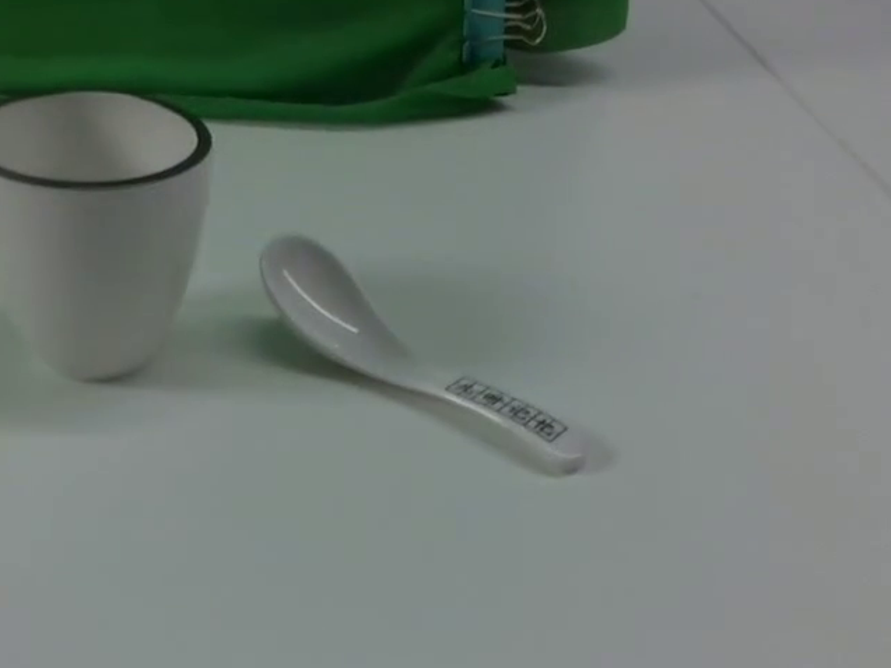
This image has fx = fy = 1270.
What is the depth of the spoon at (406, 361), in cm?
43.8
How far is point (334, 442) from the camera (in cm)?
40.1
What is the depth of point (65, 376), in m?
0.422
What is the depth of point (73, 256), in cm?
37.7
